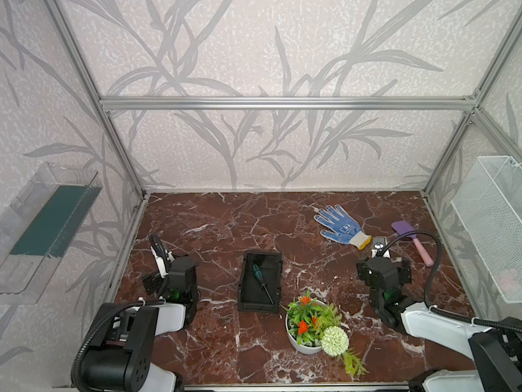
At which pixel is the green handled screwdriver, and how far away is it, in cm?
(256, 270), 97.8 cm
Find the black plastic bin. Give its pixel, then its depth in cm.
(259, 288), 96.0 cm
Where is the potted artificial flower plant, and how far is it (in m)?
(314, 325), 0.700 m
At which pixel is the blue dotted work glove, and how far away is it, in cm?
(344, 231), 110.7 cm
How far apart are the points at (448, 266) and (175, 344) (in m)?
0.905
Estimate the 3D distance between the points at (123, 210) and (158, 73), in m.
0.531
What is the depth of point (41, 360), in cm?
75.1
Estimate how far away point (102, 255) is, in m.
1.022
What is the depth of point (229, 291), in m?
0.957
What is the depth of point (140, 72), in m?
0.910
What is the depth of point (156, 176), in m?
1.218
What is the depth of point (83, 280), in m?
0.921
